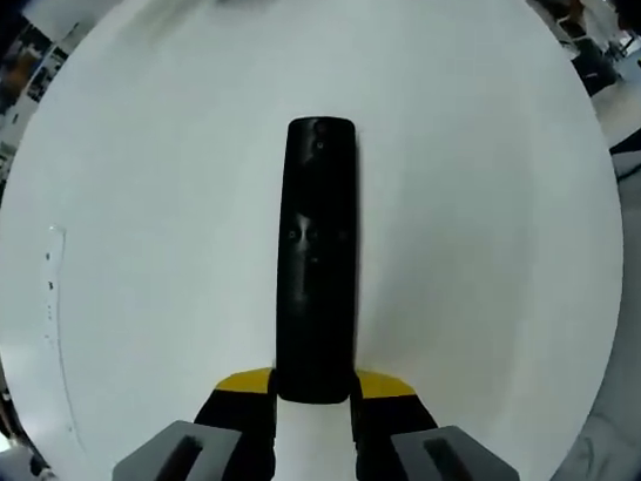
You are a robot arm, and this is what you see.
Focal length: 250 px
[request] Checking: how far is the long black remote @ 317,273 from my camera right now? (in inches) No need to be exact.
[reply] The distance between the lens and the long black remote @ 317,273 is 4 inches.
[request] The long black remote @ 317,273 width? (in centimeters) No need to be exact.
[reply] The long black remote @ 317,273 measures 4 centimeters across.
